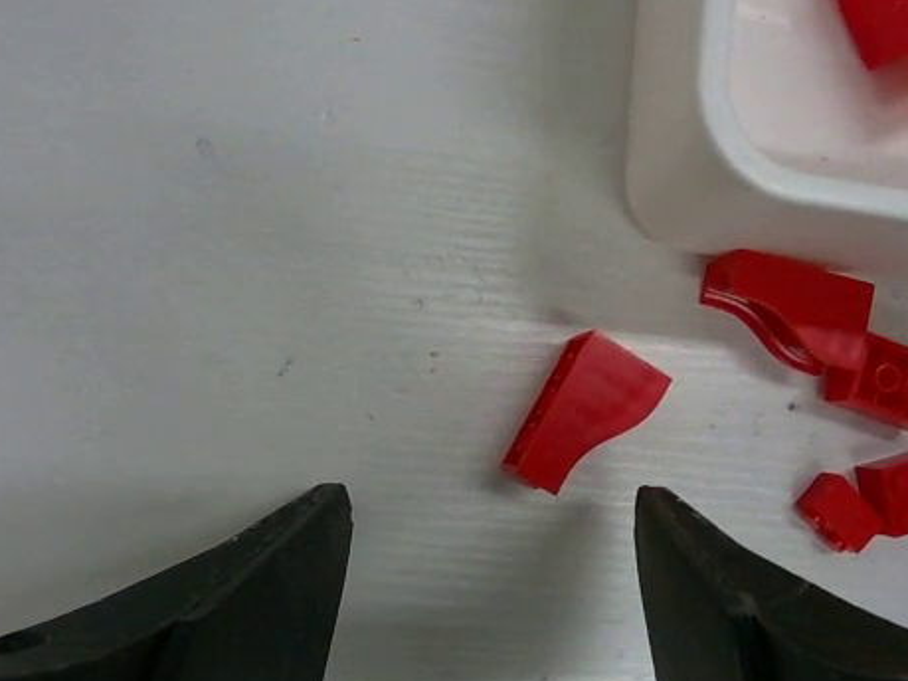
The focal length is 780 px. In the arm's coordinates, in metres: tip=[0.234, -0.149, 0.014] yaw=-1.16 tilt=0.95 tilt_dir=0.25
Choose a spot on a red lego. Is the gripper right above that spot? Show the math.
Red lego: pixel (600, 392)
Spot straight below the gripper: (494, 500)
Gap right in the image ≈ 0.018 m
Gap up in the image ≈ 0.021 m
Image right, in the arm's axes = (cos(yaw), sin(yaw)) = (cos(-1.16), sin(-1.16)) = (0.399, -0.917)
Image up, in the arm's axes = (-sin(yaw), cos(yaw)) = (0.917, 0.399)
Move = gap right × image right + gap up × image up = 0.018 × (0.399, -0.917) + 0.021 × (0.917, 0.399) = (0.026, -0.008) m
New position = tip + move = (0.234, -0.149) + (0.026, -0.008) = (0.260, -0.157) m
Distance to move = √(0.026² + (-0.008)²) = 0.027 m
Lined up (within 0.02 m)? 0.027 ≥ 0.02, so no
